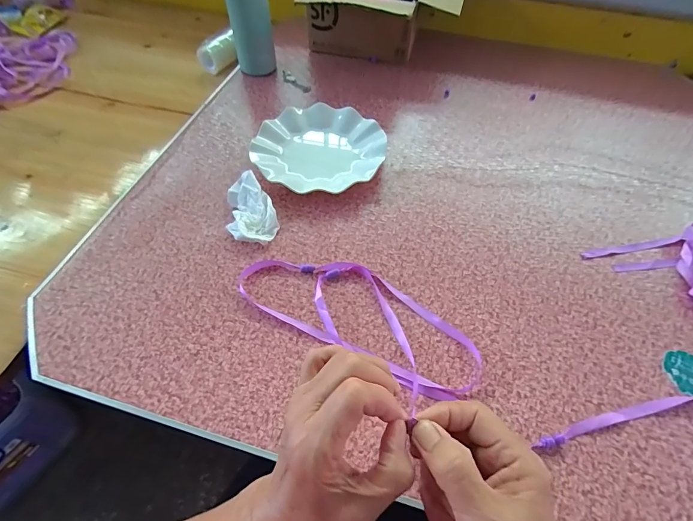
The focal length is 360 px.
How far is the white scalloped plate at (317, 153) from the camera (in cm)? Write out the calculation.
Opposite edges: (248, 150), (387, 146)
True size ≈ 19.9 cm
Size in the image = √((387 - 248)² + (150 - 146)²) = 139 px
Depth = focal length × true size / size in the image = 360 × 19.9 / 139 = 51.5 cm
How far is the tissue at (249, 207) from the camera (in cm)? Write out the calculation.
Opposite edges: (250, 169), (250, 242)
True size ≈ 9.0 cm
Size in the image = 242 - 169 = 73 px
Depth = focal length × true size / size in the image = 360 × 9.0 / 73 = 44.4 cm
